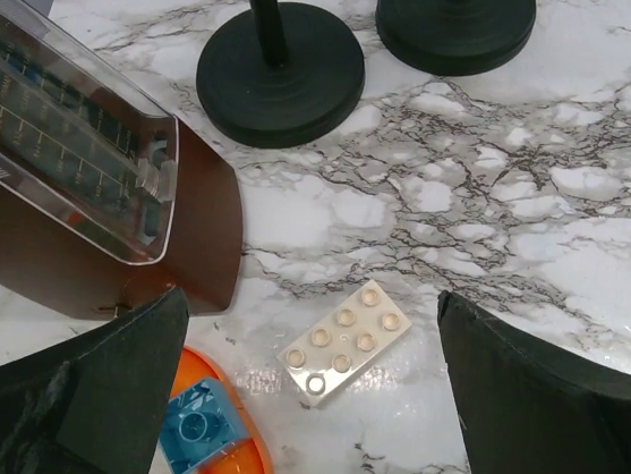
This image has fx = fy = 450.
### Any idea how far the point at (80,248) is from the point at (364,216), in inches?
6.0

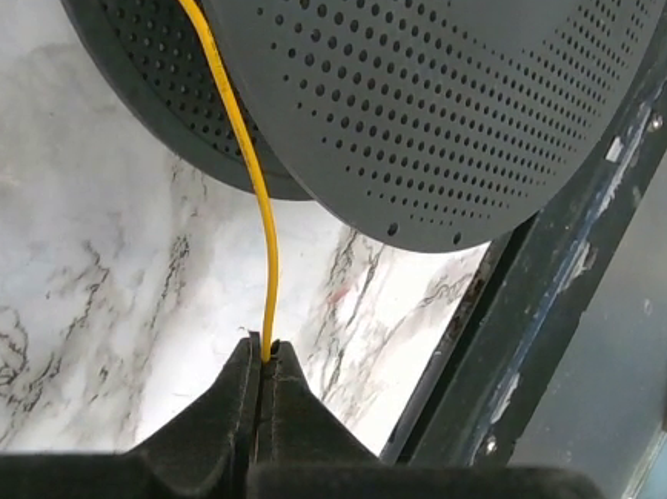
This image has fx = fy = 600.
### Any idea how far the point at (557,349) is from the point at (195,321), in inches?
12.1

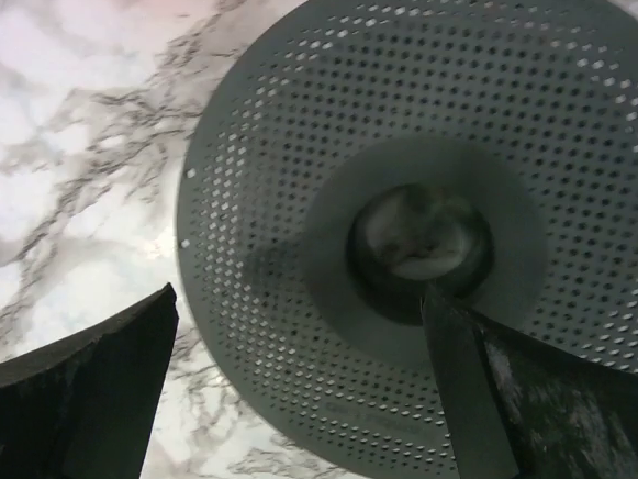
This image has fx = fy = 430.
### Any idea how far the point at (528,201) is from the point at (211,200), in inches?
4.7

